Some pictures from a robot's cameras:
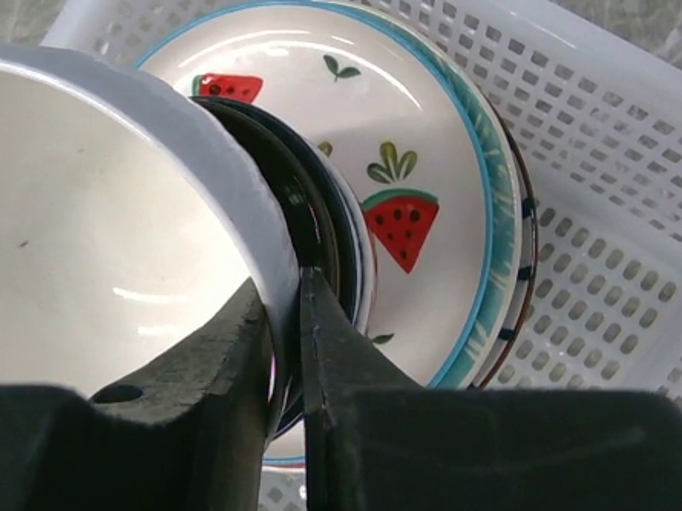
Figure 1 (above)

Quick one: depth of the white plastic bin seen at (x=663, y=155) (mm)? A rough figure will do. 240
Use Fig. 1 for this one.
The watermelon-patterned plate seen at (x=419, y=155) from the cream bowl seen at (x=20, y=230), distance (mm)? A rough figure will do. 156
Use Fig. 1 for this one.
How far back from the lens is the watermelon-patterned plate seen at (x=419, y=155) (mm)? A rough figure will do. 254
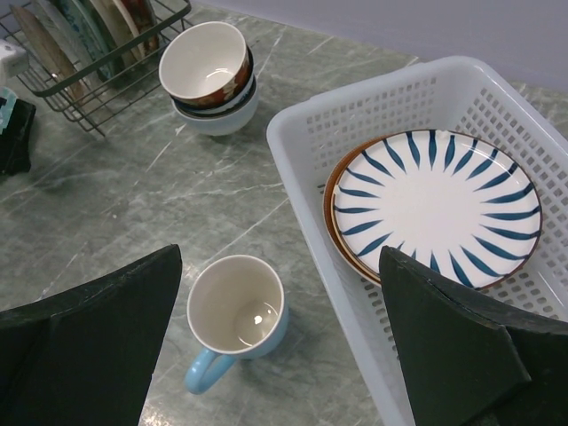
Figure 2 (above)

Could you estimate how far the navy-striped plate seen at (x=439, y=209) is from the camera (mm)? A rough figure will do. 367
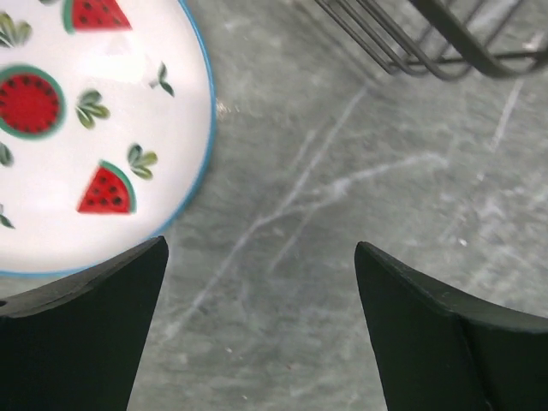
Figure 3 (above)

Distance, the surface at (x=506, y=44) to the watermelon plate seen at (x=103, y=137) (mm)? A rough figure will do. 300
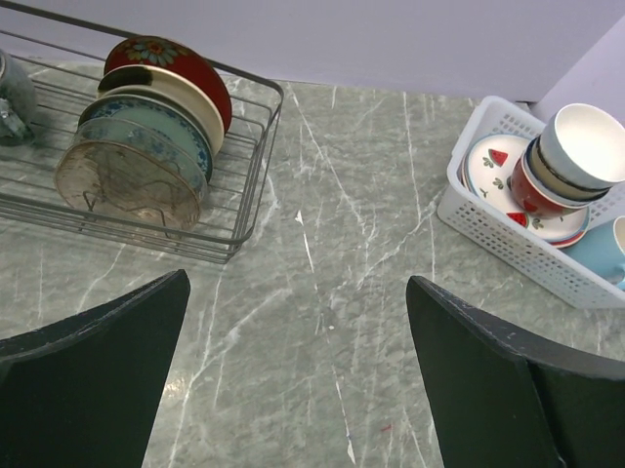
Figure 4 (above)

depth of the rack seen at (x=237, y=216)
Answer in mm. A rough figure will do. 520
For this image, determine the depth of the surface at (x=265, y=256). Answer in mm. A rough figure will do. 504
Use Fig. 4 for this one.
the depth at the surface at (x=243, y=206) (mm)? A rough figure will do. 528
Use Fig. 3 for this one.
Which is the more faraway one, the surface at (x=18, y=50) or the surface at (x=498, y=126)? surface at (x=498, y=126)
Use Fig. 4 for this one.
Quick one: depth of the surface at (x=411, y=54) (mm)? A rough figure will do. 690
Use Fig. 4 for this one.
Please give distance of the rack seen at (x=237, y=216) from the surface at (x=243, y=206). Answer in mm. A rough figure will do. 19
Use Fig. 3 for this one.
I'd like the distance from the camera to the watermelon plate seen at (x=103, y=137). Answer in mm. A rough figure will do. 209
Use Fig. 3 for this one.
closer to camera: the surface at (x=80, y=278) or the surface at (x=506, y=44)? surface at (x=80, y=278)
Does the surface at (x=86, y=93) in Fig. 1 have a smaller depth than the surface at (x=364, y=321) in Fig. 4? Yes
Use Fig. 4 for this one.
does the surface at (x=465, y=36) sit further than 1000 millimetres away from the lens No
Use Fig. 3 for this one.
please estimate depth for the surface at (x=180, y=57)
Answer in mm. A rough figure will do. 204
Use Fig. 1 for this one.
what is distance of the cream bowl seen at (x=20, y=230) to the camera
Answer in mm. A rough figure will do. 169
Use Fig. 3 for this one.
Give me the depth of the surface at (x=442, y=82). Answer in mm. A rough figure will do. 249
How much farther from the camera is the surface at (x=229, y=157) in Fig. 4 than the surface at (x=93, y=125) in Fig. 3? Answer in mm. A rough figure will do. 358
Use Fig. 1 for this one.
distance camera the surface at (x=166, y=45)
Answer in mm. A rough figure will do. 280
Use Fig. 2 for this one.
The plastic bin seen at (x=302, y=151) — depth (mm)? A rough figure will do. 409
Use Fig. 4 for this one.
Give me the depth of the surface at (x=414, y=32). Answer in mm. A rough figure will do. 650
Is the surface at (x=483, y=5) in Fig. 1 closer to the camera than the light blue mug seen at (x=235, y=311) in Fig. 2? Yes
